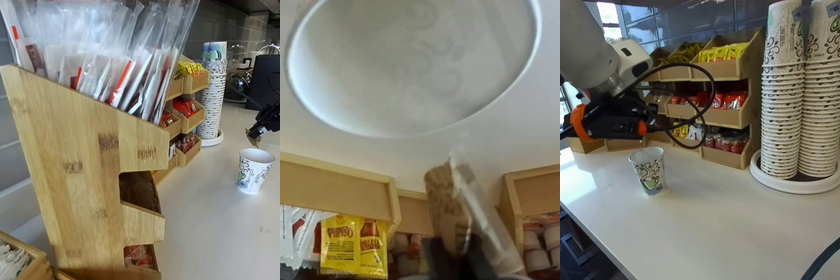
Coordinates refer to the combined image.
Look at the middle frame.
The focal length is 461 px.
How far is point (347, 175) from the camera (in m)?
0.45
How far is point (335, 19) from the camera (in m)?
0.20
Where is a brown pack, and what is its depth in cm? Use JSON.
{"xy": [447, 211], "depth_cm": 16.1}
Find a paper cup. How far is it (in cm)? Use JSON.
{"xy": [412, 54], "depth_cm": 21.4}
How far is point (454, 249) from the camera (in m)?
0.16
